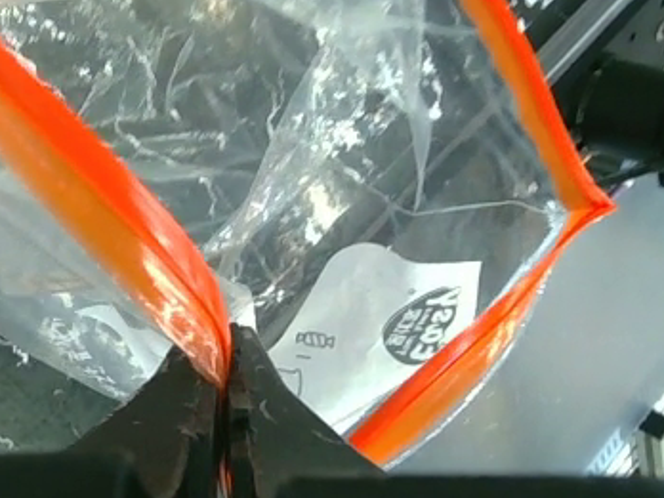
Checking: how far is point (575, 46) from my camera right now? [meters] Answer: around 0.509 m
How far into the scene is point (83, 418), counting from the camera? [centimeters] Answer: around 34.1 cm
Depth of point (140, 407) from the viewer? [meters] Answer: around 0.095 m
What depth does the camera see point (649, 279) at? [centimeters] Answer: around 73.4 cm
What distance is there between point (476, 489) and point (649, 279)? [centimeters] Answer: around 75.6 cm
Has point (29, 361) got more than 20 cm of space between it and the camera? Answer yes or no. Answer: yes
